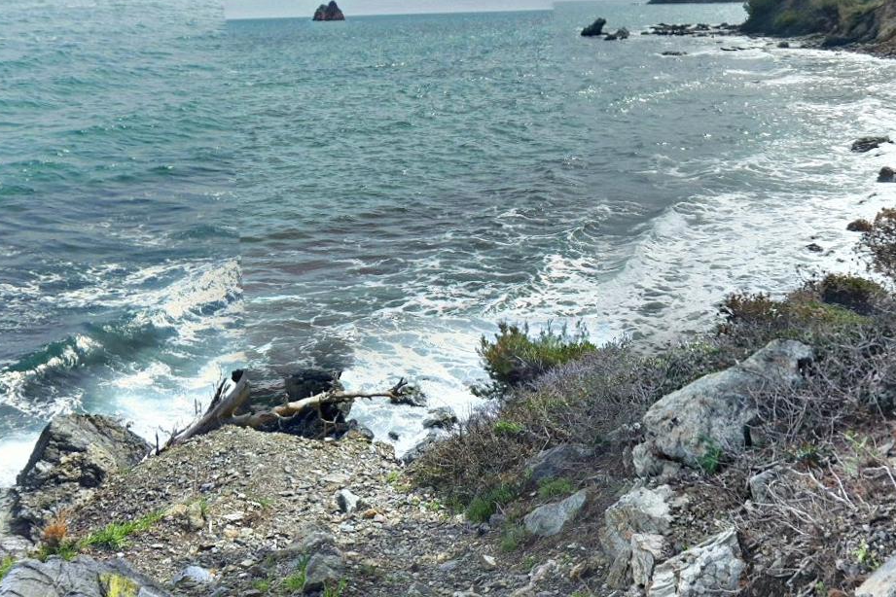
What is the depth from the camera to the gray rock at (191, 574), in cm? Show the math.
Edges: (175, 576), (215, 577)
Real size across the view ≈ 31.8 cm
Apparent size = √((215 − 175)² + (577 − 576)²) = 40 px
Focal length ≈ 760 px
Distance = focal length × real size ÷ apparent size = 760 × 31.8 ÷ 40 = 604.2 cm
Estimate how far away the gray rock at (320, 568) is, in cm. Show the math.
Edges: (323, 549), (323, 591)
Real size across the view ≈ 30.8 cm
Apparent size = 591 − 549 = 42 px
Distance = focal length × real size ÷ apparent size = 760 × 30.8 ÷ 42 = 557.3 cm
